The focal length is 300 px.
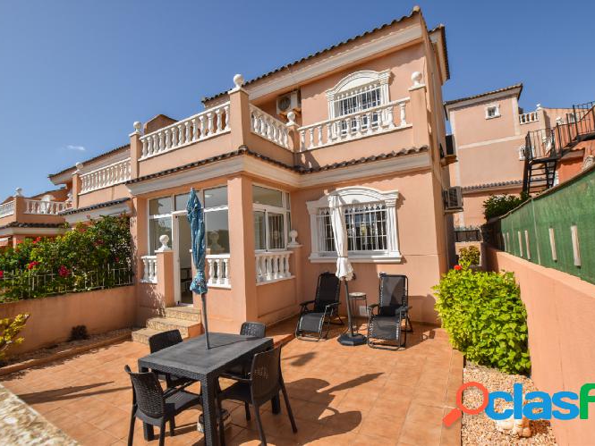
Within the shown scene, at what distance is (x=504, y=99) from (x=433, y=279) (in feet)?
79.0

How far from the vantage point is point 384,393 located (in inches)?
190

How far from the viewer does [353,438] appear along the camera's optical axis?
149 inches

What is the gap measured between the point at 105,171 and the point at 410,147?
39.0 feet

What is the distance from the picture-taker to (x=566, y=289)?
9.31 ft

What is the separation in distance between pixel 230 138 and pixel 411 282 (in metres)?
6.31

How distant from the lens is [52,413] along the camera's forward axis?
4656 millimetres

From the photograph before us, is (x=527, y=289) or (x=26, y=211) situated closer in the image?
(x=527, y=289)

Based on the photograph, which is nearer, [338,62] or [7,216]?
[338,62]

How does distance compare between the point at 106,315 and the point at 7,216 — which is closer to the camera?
the point at 106,315

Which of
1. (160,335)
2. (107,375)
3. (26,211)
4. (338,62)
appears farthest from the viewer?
(26,211)

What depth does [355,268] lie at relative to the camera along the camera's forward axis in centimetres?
922

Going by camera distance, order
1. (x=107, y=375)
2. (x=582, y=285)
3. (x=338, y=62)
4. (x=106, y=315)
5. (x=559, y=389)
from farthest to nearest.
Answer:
(x=338, y=62) → (x=106, y=315) → (x=107, y=375) → (x=559, y=389) → (x=582, y=285)

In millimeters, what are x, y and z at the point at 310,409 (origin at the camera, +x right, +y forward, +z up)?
(186, 4465, -2735)

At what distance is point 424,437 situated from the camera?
377 centimetres

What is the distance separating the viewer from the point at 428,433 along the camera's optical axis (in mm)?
3835

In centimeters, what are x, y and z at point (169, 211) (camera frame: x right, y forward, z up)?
(-421, 976, 38)

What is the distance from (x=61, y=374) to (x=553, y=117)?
3276 cm

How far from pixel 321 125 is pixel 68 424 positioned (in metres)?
9.40

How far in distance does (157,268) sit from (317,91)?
8741 mm

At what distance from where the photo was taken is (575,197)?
300 cm

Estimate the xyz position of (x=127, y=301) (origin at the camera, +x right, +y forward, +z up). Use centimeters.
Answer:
(-556, 965, -256)

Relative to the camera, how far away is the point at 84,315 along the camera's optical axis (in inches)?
335
